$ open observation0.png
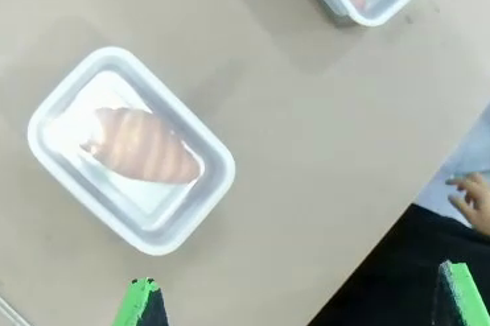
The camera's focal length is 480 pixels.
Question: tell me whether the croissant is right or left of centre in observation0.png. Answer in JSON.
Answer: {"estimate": "left"}

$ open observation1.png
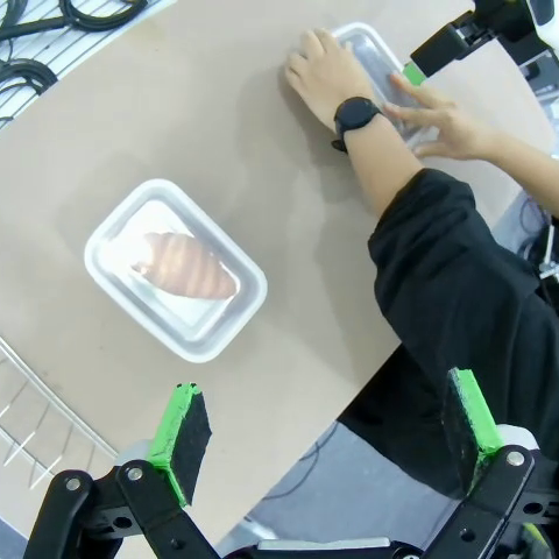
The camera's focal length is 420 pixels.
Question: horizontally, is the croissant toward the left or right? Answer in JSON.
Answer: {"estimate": "left"}

